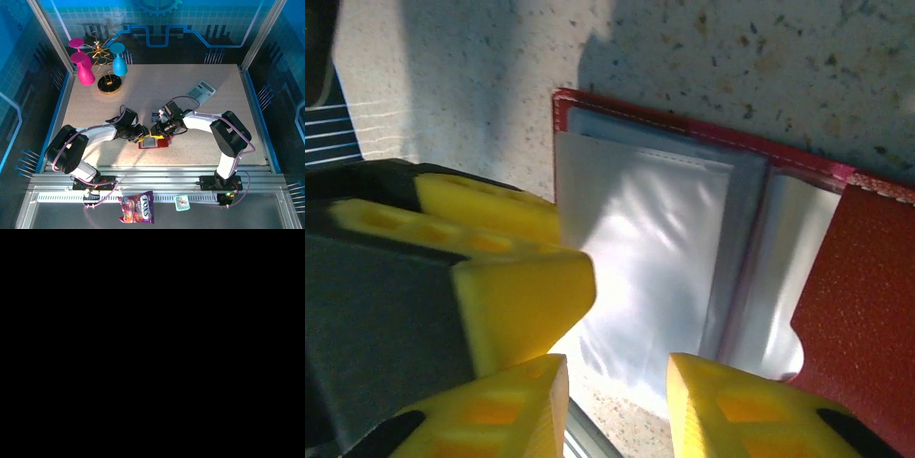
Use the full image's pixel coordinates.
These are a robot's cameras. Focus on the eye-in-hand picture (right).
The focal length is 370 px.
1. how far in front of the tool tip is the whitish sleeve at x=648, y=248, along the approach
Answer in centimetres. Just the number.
3.1
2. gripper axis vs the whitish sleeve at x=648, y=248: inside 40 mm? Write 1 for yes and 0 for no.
1
